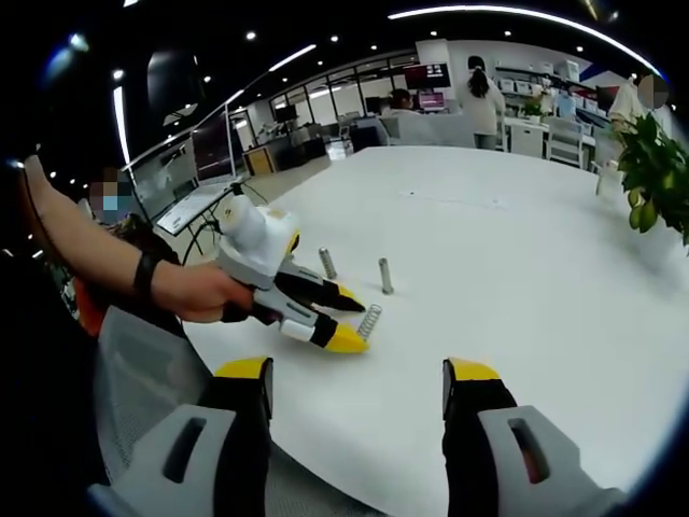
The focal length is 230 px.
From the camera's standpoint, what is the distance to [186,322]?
1.208 feet

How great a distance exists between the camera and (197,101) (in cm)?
342.5

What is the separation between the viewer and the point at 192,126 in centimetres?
398.4

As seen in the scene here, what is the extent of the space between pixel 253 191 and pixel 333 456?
403.6cm

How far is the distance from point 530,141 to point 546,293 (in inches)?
108.09

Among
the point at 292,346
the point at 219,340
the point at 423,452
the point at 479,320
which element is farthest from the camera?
the point at 219,340

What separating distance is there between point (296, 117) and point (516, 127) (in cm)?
456.2

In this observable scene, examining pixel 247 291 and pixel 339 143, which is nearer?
pixel 247 291

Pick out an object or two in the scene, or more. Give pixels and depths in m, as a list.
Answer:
- loose spring [369, 321]: 0.294 m

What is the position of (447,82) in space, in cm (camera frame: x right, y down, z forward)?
(123.3, -238.2, 210.9)

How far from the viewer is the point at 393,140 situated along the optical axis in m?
2.122

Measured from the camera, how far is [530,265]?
0.960 feet

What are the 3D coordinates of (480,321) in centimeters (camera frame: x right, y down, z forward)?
(16.0, 7.4, 25.0)

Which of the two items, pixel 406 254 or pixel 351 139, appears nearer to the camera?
pixel 406 254

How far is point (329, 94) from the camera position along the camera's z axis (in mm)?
4630

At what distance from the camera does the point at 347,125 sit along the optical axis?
4.839 m

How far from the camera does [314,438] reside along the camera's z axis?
0.605 ft

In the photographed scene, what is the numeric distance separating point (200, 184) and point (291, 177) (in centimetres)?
353.9
